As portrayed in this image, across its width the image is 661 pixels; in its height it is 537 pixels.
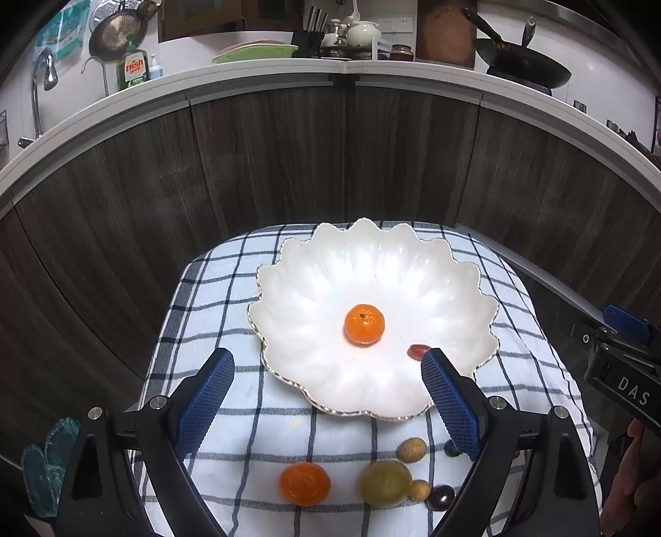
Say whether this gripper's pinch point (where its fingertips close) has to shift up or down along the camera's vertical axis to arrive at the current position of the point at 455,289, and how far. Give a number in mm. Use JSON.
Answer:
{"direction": "up", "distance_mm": 24}

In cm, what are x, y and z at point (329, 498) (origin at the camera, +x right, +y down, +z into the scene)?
(0.1, 19.9, 17.0)

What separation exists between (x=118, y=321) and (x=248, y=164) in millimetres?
472

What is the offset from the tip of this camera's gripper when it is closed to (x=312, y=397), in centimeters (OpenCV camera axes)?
(-1.2, 6.0, 6.2)

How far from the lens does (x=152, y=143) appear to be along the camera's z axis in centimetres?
33.0

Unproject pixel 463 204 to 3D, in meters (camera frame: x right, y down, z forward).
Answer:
(0.332, -0.188, 0.540)

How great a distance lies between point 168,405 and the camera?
0.065 metres

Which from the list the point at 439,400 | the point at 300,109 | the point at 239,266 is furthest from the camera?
the point at 300,109

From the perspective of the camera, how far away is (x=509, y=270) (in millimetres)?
386

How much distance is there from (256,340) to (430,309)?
0.231 meters

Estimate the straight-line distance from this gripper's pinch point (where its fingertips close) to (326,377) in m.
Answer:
0.143

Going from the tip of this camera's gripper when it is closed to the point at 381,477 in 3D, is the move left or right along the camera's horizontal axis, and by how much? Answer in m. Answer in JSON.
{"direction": "right", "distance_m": 0.043}

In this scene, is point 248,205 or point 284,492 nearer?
point 284,492

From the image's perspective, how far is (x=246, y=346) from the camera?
0.292 metres

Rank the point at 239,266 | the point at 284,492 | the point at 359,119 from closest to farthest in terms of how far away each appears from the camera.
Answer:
the point at 284,492 → the point at 239,266 → the point at 359,119

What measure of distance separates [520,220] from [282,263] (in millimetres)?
524

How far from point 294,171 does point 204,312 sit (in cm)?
45.1

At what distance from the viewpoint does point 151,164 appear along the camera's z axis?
351 millimetres

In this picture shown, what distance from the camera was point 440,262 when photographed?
1.090 feet

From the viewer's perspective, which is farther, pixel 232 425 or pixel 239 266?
pixel 239 266

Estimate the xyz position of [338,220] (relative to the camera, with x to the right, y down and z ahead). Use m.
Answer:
(0.039, -0.212, 0.872)

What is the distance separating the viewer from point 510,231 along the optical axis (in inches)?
18.87

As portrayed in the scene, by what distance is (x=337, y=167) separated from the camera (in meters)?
0.731

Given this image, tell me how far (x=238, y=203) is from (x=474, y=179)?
1.815ft

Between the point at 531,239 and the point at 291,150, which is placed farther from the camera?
the point at 291,150

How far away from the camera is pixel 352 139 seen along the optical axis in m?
0.664

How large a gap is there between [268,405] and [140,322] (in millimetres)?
453
